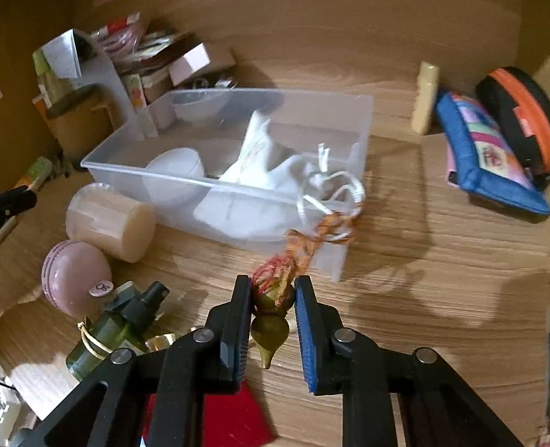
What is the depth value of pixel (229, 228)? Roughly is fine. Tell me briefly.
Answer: Close to 21 cm.
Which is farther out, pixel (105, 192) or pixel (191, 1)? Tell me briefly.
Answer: Pixel (191, 1), by depth.
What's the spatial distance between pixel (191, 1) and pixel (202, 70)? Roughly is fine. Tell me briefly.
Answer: 13 cm or so.
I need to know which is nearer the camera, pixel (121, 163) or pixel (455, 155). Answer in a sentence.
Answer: Pixel (455, 155) is closer.
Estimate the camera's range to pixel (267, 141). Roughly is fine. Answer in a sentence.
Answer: The depth is 18 cm.
